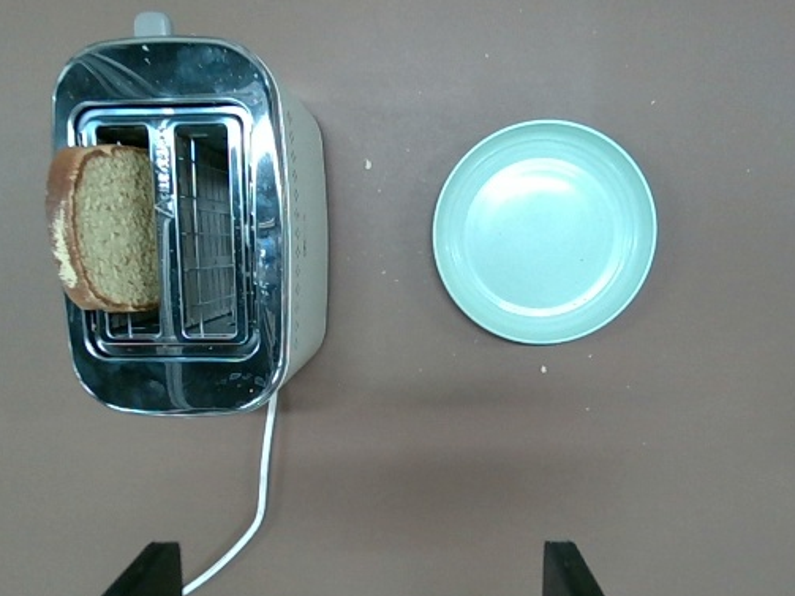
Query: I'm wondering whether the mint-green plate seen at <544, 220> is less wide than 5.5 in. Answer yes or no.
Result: No
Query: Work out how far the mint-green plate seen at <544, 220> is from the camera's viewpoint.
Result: Around 561 mm.
